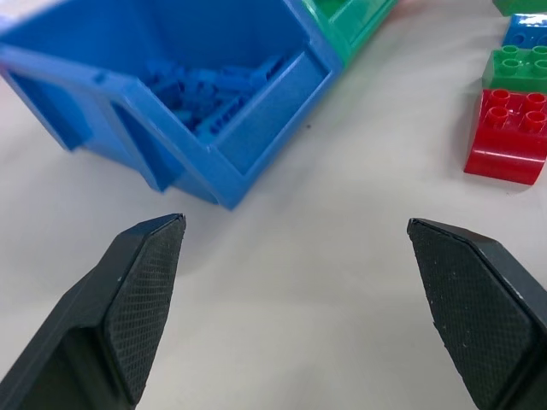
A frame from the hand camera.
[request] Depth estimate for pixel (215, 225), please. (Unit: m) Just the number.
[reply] 0.188
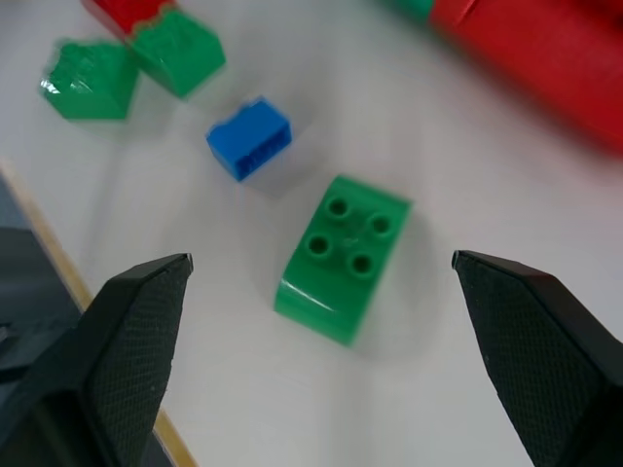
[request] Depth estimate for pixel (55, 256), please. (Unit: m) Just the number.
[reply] 0.164
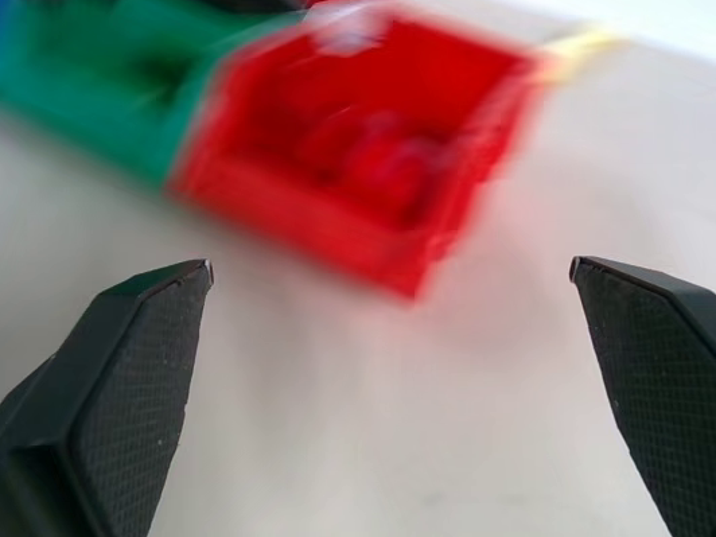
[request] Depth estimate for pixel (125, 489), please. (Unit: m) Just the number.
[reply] 0.067
